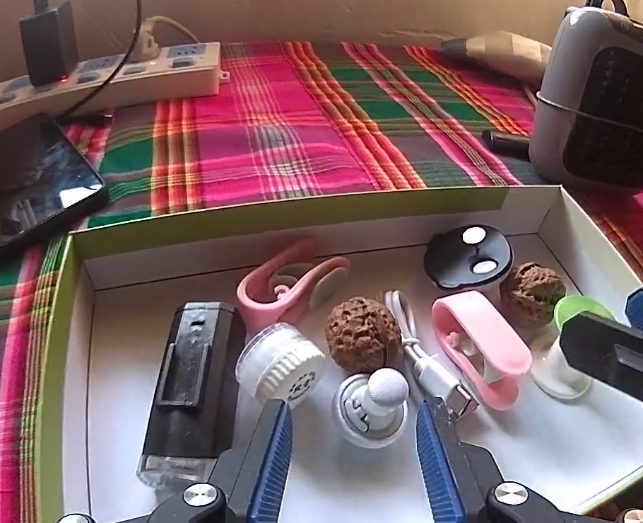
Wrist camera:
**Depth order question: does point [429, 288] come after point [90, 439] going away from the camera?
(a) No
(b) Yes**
b

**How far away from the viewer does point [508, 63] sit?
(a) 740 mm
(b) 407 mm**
b

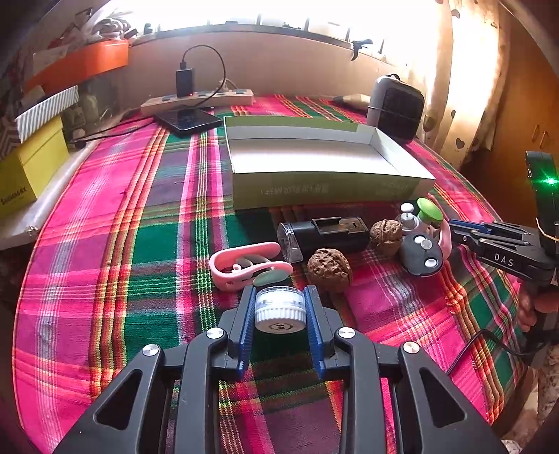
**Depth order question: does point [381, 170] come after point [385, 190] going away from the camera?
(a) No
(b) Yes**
b

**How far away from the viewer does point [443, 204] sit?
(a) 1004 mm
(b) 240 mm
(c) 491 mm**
b

